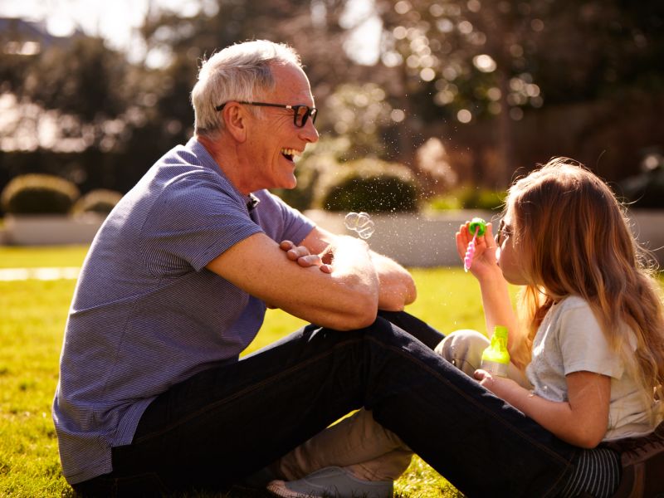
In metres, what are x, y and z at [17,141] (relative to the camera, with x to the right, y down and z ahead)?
(-11.68, -4.00, 29.62)

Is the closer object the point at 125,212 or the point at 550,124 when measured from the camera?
the point at 125,212

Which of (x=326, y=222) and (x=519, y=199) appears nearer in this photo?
(x=519, y=199)

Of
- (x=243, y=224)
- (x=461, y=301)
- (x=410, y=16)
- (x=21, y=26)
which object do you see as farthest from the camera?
(x=21, y=26)

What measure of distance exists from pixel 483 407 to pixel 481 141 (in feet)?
58.6

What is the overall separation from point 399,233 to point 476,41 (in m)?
9.64

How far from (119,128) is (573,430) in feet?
96.1

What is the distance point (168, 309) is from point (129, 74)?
96.7 feet

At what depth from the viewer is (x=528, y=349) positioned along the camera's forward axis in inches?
102

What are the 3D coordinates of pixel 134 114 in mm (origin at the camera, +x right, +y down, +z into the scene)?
(-7414, -5052, 29844)

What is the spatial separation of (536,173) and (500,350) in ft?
1.78

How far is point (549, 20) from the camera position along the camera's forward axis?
16.5m

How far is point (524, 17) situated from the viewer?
1612cm

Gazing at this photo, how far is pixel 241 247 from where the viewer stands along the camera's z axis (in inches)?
84.4

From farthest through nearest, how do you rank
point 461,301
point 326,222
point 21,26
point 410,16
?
point 21,26 > point 410,16 > point 326,222 > point 461,301

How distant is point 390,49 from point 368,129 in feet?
8.43

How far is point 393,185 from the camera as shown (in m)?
10.5

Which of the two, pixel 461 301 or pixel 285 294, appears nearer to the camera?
pixel 285 294

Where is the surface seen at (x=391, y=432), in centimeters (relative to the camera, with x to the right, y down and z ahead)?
(17, 53, 232)

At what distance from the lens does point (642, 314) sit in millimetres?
2141

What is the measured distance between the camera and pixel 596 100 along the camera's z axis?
62.3 feet

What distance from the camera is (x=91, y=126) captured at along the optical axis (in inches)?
1155

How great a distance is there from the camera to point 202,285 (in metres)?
2.30
